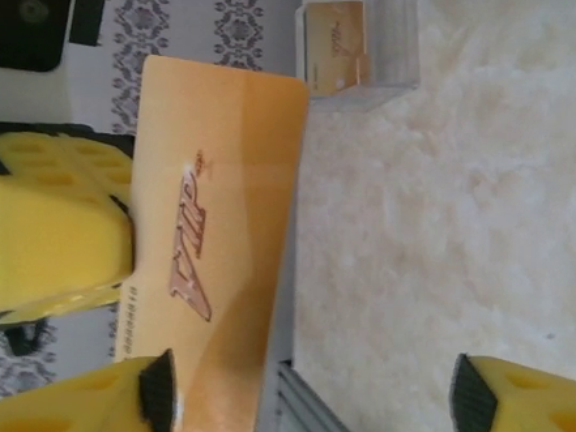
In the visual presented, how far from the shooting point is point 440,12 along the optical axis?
37.4 cm

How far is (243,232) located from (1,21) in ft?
0.410

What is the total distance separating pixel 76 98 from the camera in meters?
0.664

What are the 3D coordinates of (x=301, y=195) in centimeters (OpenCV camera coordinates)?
(1.8, -2.8, 67.8)

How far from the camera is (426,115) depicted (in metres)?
0.395

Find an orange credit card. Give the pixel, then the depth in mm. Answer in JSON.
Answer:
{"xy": [220, 247], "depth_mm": 103}

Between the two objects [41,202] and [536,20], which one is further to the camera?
[536,20]

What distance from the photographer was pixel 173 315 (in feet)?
0.376

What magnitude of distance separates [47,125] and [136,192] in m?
0.074

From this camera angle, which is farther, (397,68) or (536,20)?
(397,68)

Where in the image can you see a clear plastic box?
(382, 13)

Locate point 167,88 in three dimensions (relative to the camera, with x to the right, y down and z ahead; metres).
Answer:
(-0.026, -0.027, 0.109)

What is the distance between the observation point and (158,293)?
11.9cm

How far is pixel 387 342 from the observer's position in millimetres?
461

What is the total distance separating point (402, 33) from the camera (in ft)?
1.386

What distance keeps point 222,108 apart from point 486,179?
0.891 feet

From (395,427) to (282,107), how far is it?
0.420m

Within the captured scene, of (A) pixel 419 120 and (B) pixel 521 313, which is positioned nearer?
(B) pixel 521 313

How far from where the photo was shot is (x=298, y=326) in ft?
2.267
